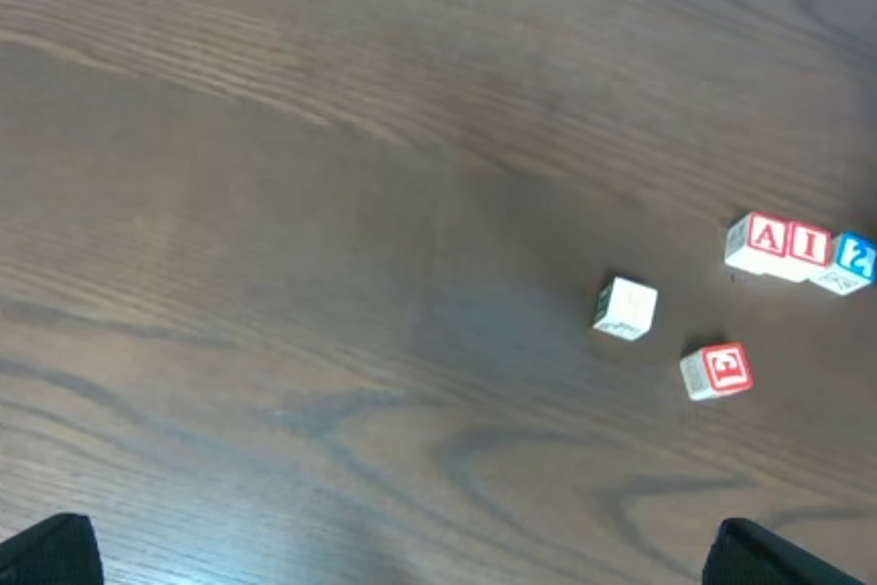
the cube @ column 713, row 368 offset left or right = Right: 0.208 m.
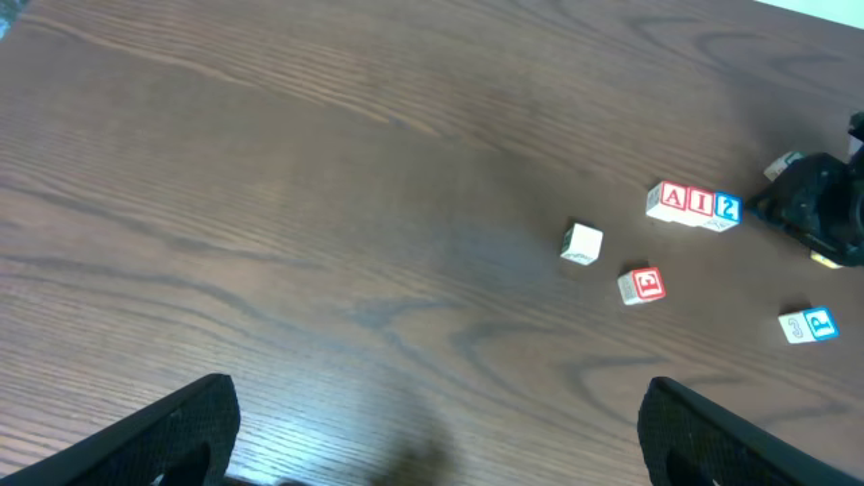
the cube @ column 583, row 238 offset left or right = Right: 0.150 m.
